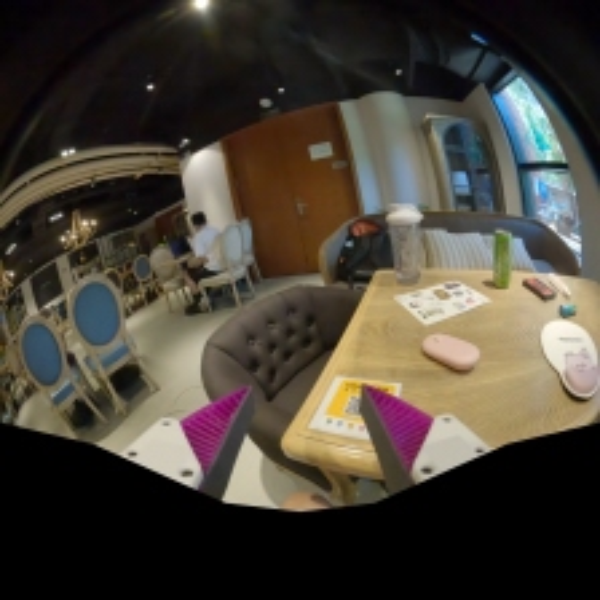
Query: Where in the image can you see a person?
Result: <204, 242>
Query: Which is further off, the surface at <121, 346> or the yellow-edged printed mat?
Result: the surface at <121, 346>
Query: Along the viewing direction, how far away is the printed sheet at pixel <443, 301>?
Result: approximately 468 millimeters
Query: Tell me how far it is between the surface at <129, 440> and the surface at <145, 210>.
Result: approximately 6227 millimeters
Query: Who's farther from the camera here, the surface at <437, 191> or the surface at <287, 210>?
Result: the surface at <287, 210>
